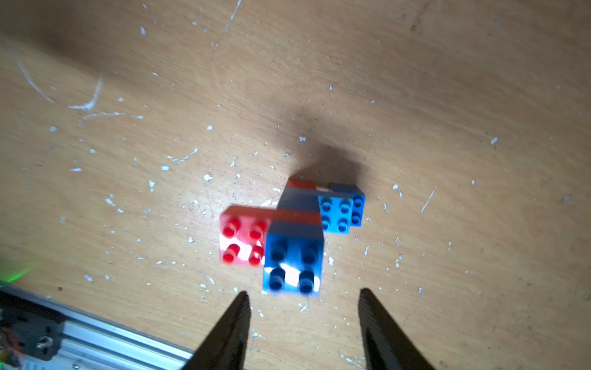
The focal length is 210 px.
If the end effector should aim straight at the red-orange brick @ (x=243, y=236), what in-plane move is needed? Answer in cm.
3.5 cm left and 0.4 cm up.
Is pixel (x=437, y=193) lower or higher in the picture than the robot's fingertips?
In the picture, pixel (x=437, y=193) appears higher than the robot's fingertips.
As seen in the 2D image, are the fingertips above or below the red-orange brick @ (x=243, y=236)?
The fingertips appear below the red-orange brick @ (x=243, y=236) in the 2D image.
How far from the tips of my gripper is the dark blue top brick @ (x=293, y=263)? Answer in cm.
approx 1.8 cm
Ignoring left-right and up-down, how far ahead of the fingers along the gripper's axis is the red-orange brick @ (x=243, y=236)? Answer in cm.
3.7 cm along the approach axis.
